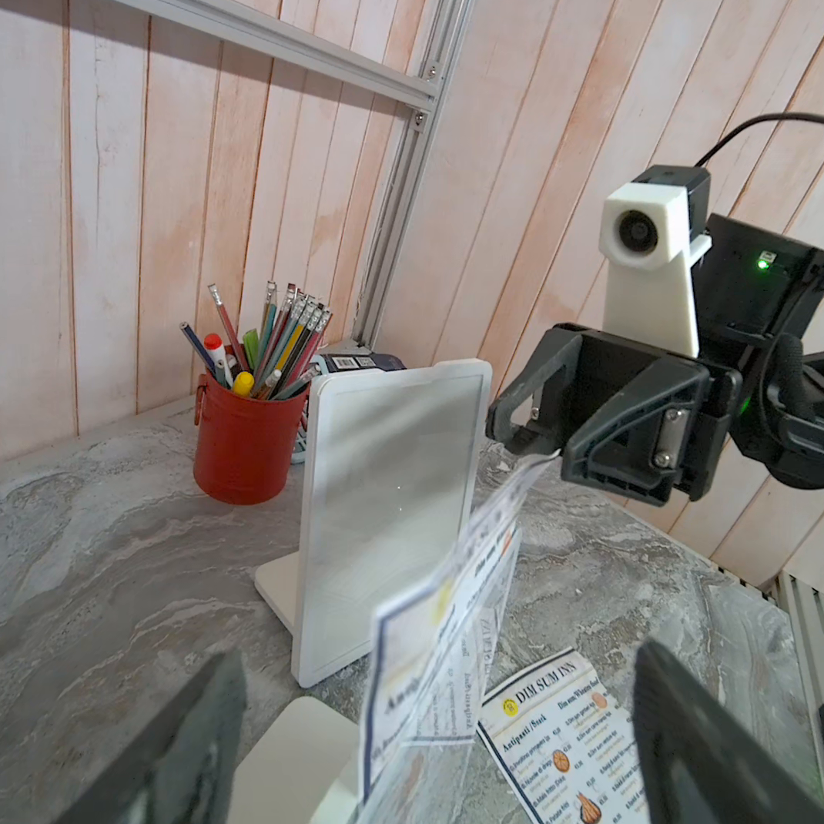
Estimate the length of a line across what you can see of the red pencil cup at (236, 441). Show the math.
Actual size: about 8.3 cm
Endpoints: (199, 435), (291, 452)
Apparent size = sqrt((291 - 199)^2 + (452 - 435)^2) = 94 px
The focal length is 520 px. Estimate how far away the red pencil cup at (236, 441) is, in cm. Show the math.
Depth = focal length * actual size / apparent size = 520 * 8.3 / 94 = 45.9 cm
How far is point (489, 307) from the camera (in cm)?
83.1
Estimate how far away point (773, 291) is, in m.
0.268
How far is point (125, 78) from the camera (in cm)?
43.5
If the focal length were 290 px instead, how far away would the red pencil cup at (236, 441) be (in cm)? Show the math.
Depth = focal length * actual size / apparent size = 290 * 8.3 / 94 = 25.6 cm
